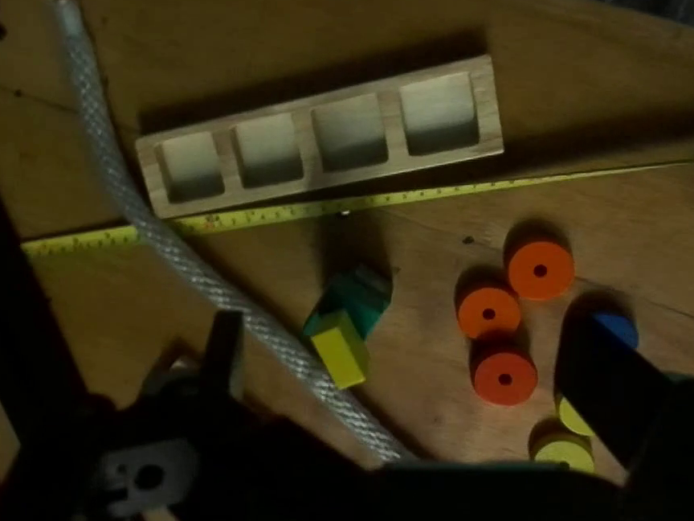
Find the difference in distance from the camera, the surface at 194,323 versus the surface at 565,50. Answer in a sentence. How much farther the surface at 194,323 is than the surface at 565,50 from the camera: 2.9 inches.
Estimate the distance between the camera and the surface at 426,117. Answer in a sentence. From the viewpoint of this photo, the surface at 426,117 is 13.4 inches away.
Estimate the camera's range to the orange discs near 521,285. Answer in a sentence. The z-distance from the camera to the orange discs near 521,285 is 14.0 inches.
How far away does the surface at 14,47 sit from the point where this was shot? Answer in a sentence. The surface at 14,47 appears at a camera distance of 14.3 inches.
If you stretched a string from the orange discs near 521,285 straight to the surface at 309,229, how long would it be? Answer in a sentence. Between the orange discs near 521,285 and the surface at 309,229, the distance is 5.1 inches.
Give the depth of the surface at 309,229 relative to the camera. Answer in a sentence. The camera's distance to the surface at 309,229 comes out to 14.6 inches.
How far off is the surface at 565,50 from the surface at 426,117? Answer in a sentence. distance from the surface at 426,117 to the surface at 565,50 is roughly 3.1 inches
